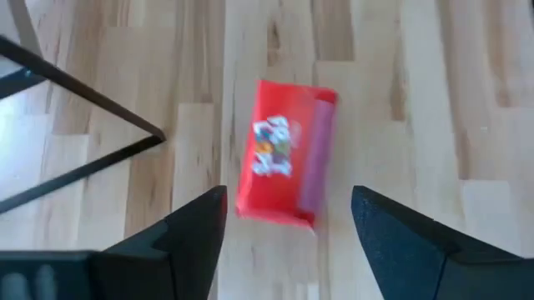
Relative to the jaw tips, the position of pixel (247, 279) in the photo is lower.
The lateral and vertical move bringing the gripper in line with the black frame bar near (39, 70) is 11.4 cm to the left and 4.9 cm up.
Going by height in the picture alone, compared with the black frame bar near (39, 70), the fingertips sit lower.
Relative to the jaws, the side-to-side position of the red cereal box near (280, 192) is 0.5 cm to the left.
